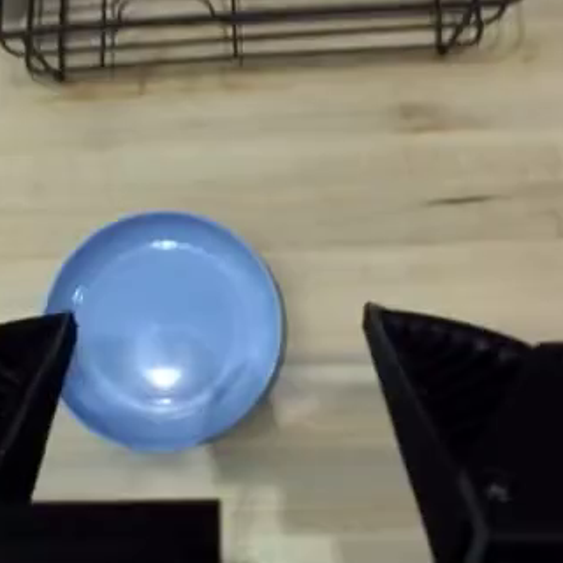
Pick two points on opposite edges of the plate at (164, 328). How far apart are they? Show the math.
True size ≈ 17.5 cm
Edges: (144, 214), (191, 445)
Apparent size = √((191 - 144)² + (445 - 214)²) = 236 px
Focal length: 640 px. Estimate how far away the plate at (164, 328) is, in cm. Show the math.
Distance from the camera = focal length · true size / apparent size = 640 · 17.5 / 236 = 47.5 cm
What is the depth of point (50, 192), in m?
0.525
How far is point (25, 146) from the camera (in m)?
0.536
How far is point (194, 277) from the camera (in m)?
0.496
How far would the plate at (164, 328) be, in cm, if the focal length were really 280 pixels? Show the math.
Distance from the camera = focal length · true size / apparent size = 280 · 17.5 / 236 = 20.8 cm
